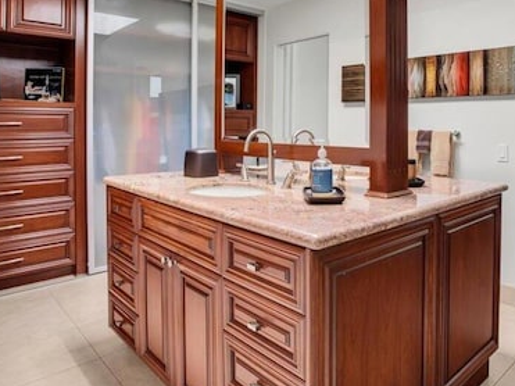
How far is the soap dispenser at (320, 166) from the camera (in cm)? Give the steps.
Edges: (322, 144), (321, 193)
Physical size ≈ 18.9 cm
Size in the image = √((322 - 321)² + (193 - 144)²) = 49 px
Focal length ≈ 430 px
Depth = focal length · physical size / size in the image = 430 · 18.9 / 49 = 165.9 cm
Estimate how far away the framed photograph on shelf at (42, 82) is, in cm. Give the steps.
Edges: (24, 84), (64, 84)
Physical size ≈ 32.2 cm
Size in the image = 64 - 24 = 40 px
Depth = focal length · physical size / size in the image = 430 · 32.2 / 40 = 346.2 cm
